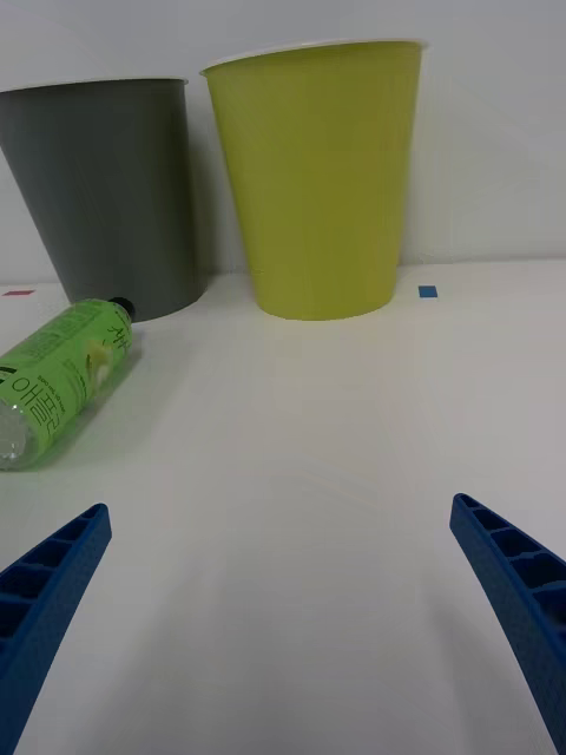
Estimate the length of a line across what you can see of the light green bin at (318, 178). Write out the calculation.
Real size: about 22.9 cm
Edges: (311, 44), (325, 319)
Apparent size = sqrt((325 - 311)^2 + (319 - 44)^2) = 275 px
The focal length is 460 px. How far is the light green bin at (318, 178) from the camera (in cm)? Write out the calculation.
Depth = focal length * real size / apparent size = 460 * 22.9 / 275 = 38.3 cm
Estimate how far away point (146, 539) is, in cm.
23.8
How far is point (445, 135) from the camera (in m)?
0.523
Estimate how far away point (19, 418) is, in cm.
27.3
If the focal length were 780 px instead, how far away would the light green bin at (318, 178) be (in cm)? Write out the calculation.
Depth = focal length * real size / apparent size = 780 * 22.9 / 275 = 65.0 cm
